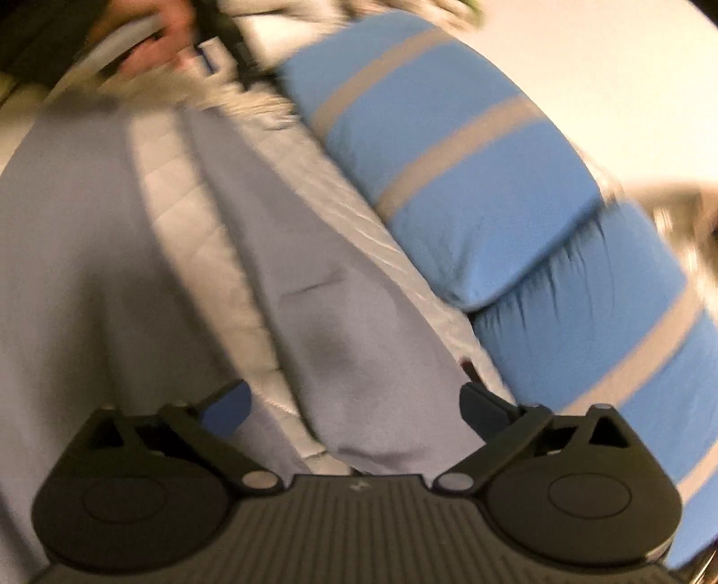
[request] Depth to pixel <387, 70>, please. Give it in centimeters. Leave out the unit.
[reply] 45.3
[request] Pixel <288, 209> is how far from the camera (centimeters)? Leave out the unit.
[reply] 33.9
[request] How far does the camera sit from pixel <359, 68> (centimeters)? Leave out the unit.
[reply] 46.9
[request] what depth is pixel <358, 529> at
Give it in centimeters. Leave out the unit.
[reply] 4.4
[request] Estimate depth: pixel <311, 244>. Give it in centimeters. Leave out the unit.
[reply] 31.2
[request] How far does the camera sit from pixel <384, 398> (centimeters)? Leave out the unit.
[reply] 24.8
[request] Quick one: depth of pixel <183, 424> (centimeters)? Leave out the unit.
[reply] 7.5
